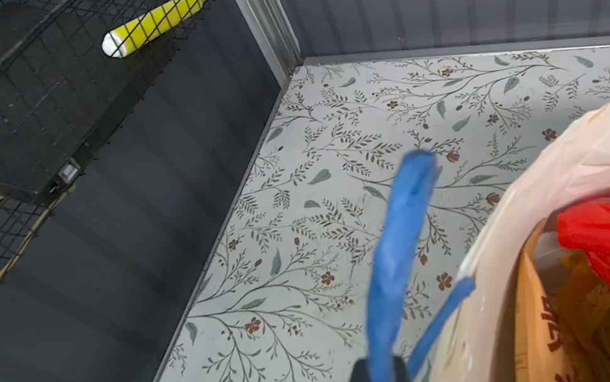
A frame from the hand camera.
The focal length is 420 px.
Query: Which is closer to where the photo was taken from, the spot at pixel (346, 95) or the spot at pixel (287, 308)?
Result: spot at pixel (287, 308)
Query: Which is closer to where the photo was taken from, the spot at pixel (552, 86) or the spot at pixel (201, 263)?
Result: spot at pixel (552, 86)
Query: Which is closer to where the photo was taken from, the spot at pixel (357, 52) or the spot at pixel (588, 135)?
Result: spot at pixel (588, 135)
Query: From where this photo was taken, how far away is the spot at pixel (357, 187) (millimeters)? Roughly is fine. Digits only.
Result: 528
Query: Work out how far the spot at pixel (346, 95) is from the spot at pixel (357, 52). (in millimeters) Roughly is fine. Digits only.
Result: 124
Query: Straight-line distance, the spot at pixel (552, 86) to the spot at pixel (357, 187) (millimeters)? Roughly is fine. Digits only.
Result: 284
